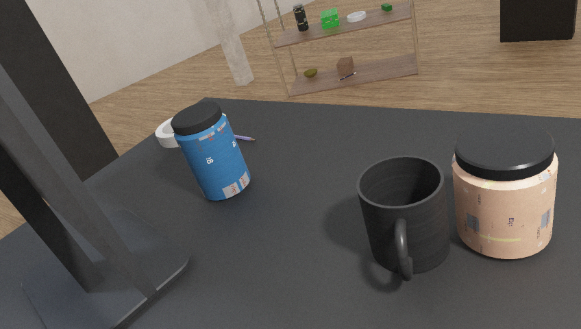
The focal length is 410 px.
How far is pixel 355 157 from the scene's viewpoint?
598mm

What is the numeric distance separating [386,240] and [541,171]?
142mm

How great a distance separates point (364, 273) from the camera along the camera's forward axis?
1.380 ft

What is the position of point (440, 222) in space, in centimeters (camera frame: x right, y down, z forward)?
(14.0, 5.4, 38.0)

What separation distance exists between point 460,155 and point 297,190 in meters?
0.257

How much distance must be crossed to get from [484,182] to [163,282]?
14.23 inches

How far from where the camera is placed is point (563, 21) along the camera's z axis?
6.760 ft

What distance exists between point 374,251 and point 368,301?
0.170 feet

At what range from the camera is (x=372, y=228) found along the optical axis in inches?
15.57

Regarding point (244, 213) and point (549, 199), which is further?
point (244, 213)

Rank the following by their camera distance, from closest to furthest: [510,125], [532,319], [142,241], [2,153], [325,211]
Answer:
[532,319]
[510,125]
[2,153]
[325,211]
[142,241]

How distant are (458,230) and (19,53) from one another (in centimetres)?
204.3

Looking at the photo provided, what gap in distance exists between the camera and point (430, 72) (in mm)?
2229

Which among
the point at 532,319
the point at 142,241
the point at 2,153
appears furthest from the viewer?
the point at 142,241

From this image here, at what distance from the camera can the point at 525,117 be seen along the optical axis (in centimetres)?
56.3

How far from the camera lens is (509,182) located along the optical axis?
0.338 metres

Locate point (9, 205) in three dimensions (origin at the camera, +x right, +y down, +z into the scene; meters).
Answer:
(-1.599, 0.236, 2.323)

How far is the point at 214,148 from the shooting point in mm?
552

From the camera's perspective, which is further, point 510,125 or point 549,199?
point 510,125

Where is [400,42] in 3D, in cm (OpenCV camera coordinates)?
(73.3, -81.5, 272.2)

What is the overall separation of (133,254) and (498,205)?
1.431 ft

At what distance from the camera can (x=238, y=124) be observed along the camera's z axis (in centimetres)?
80.6

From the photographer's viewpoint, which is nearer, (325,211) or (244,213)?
(325,211)
